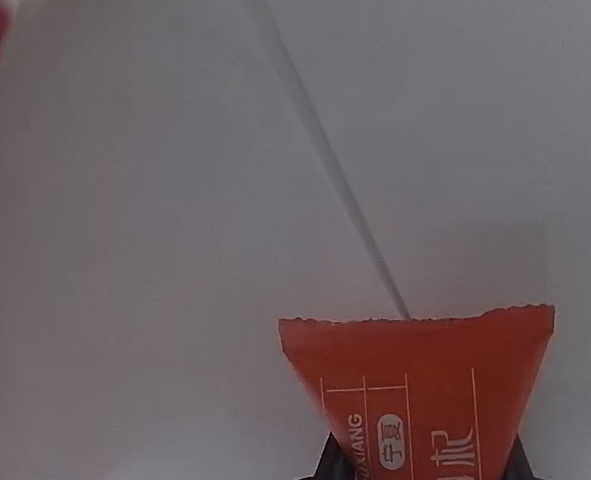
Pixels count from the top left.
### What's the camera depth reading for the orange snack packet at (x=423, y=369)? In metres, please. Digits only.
0.087

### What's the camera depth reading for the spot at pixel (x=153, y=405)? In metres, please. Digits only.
0.153

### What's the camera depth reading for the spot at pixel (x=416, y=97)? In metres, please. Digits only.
0.130

